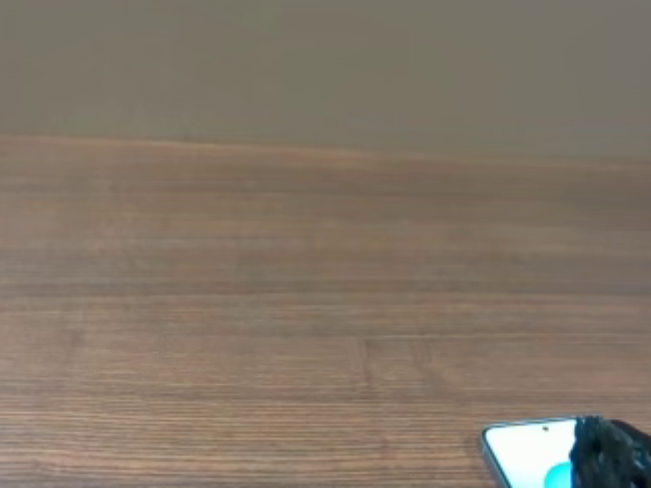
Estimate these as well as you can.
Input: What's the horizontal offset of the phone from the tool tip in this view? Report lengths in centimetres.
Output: right: 11.7 centimeters
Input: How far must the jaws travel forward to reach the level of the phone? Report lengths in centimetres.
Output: around 16.1 centimeters
